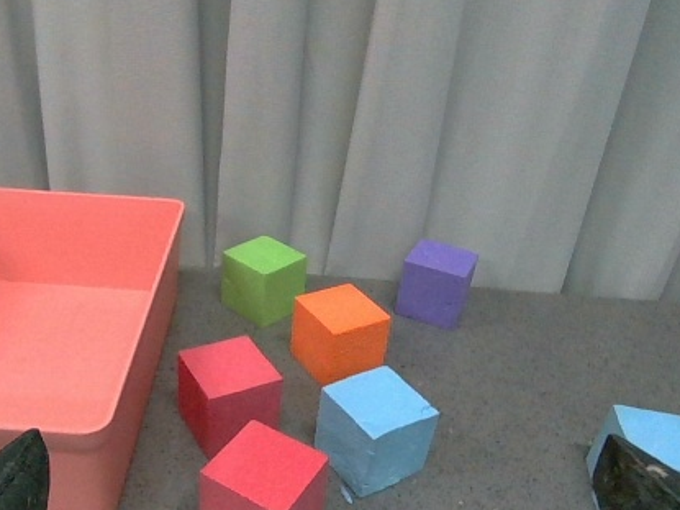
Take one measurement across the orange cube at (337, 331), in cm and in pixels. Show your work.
Real size ≈ 9.4 cm
Opposite edges: (291, 347), (389, 314)
Size in pixels = √((389 − 291)² + (347 − 314)²) = 103 px
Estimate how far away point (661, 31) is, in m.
0.59
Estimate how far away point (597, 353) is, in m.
0.64
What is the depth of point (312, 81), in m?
0.63
